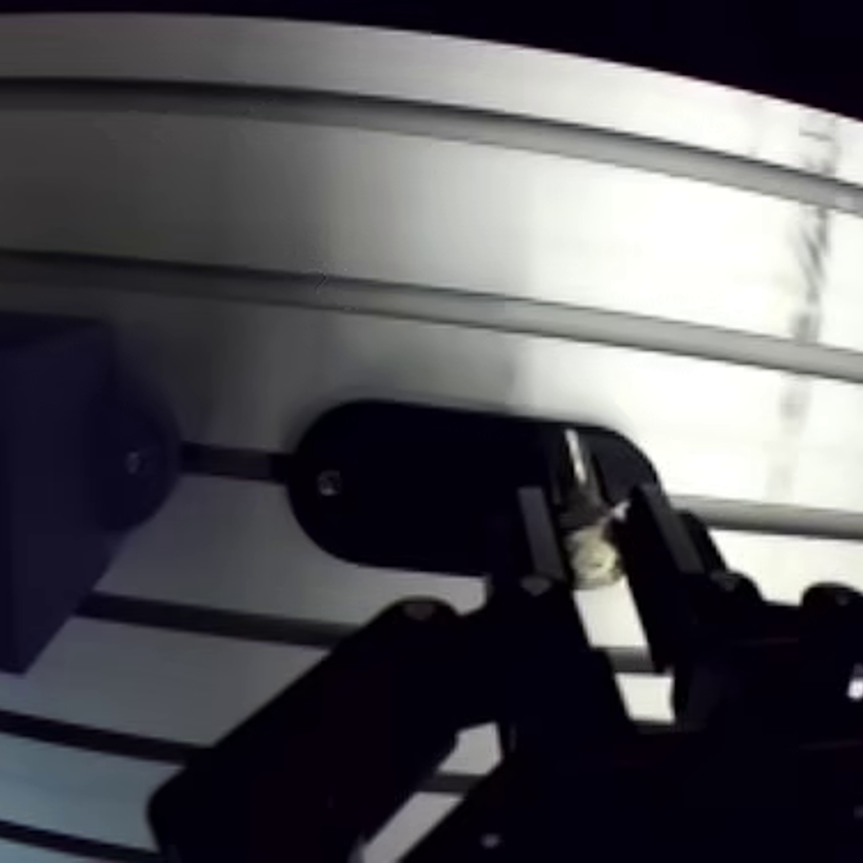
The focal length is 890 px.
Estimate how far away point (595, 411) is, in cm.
24.5
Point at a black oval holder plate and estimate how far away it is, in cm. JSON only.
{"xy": [407, 478], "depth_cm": 23.5}
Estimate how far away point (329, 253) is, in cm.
23.2
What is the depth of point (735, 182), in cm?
23.7
